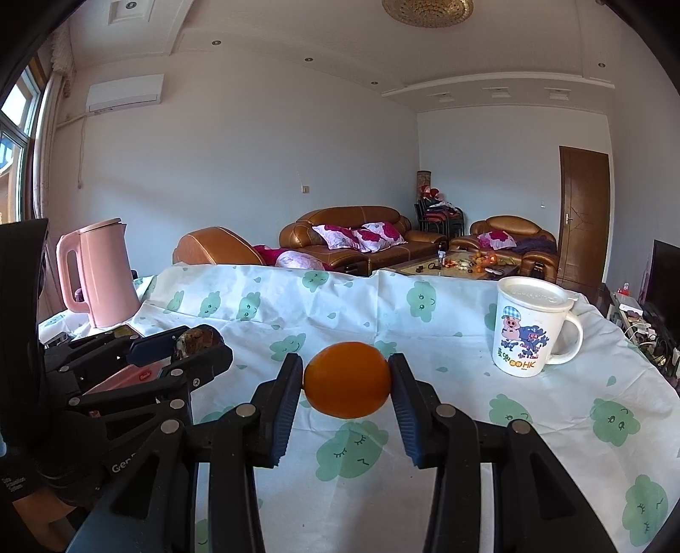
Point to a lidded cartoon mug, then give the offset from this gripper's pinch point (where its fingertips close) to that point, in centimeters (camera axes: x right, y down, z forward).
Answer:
[531,328], offset (19.3, 0.0, 8.7)

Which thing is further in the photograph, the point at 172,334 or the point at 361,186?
the point at 361,186

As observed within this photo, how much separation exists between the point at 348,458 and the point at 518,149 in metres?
4.599

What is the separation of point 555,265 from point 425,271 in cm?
213.5

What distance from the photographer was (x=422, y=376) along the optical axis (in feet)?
0.871

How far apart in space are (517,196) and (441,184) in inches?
55.76

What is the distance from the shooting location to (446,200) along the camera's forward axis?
13.601 ft

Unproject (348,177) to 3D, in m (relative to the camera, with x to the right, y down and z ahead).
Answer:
(0.069, -1.576, 3.311)

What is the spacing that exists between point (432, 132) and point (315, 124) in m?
2.432

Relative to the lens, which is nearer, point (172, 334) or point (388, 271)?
point (172, 334)

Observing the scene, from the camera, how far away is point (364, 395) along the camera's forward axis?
10.0 centimetres

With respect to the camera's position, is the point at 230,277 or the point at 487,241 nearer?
the point at 230,277

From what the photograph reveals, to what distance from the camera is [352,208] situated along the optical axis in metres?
3.250

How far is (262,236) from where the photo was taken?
2.710m

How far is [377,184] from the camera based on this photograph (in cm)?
369.0

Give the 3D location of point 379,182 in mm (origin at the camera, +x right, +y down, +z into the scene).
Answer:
(551, -1689, 3710)

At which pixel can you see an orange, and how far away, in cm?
(347, 380), 10.2 cm

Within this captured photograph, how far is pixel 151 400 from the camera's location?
8.5 cm

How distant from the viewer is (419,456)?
6.1cm
